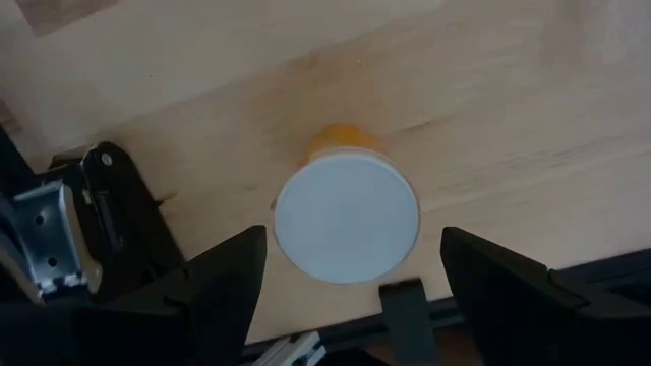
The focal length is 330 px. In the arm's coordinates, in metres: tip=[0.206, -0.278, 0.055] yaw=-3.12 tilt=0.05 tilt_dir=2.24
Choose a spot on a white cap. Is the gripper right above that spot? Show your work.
White cap: at (346, 226)
Where the gripper would land: (358, 243)
Gap right in the picture ≈ -0.005 m
Gap up in the picture ≈ 0.013 m
Picture right, in the arm's axes = (cos(yaw), sin(yaw)) = (cos(-3.12), sin(-3.12)) = (-1.000, -0.022)
Picture up, in the arm's axes = (-sin(yaw), cos(yaw)) = (0.022, -1.000)
Move = gap right × picture right + gap up × picture up = -0.005 × (-1.000, -0.022) + 0.013 × (0.022, -1.000) = (0.005, -0.013) m
Target = tip + move = (0.206, -0.278) + (0.005, -0.013) = (0.211, -0.291) m
Length of the move = √(0.005² + (-0.013)²) = 0.014 m
Lined up (within 0.02 m)? 0.014 < 0.02, so yes
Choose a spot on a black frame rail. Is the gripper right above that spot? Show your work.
Black frame rail: at (442, 312)
Where the gripper would land: (358, 243)
Gap right in the picture ≈ 0.059 m
Gap up in the picture ≈ -0.082 m
Picture right, in the arm's axes = (cos(yaw), sin(yaw)) = (cos(-3.12), sin(-3.12)) = (-1.000, -0.022)
Picture up, in the arm's axes = (-sin(yaw), cos(yaw)) = (0.022, -1.000)
Move = gap right × picture right + gap up × picture up = 0.059 × (-1.000, -0.022) + (-0.082) × (0.022, -1.000) = (-0.061, 0.081) m
Target = tip + move = (0.206, -0.278) + (-0.061, 0.081) = (0.145, -0.197) m
Length of the move = √((-0.061)² + 0.081²) = 0.101 m
Lined up (within 0.02 m)? 0.101 ≥ 0.02, so no
